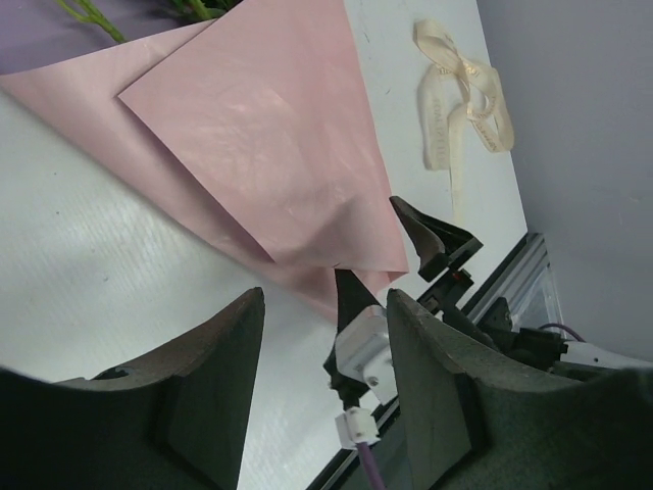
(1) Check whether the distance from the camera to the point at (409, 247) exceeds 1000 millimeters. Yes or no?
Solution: No
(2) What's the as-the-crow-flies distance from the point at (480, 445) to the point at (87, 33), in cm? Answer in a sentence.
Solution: As the crow flies, the point at (480, 445) to the point at (87, 33) is 35.7 centimeters.
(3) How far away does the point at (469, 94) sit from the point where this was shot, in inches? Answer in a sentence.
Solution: The camera sees the point at (469, 94) at a depth of 24.8 inches.
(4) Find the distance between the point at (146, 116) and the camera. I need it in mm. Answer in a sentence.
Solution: The range from the camera to the point at (146, 116) is 254 millimeters.
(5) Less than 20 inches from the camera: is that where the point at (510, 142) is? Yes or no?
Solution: No
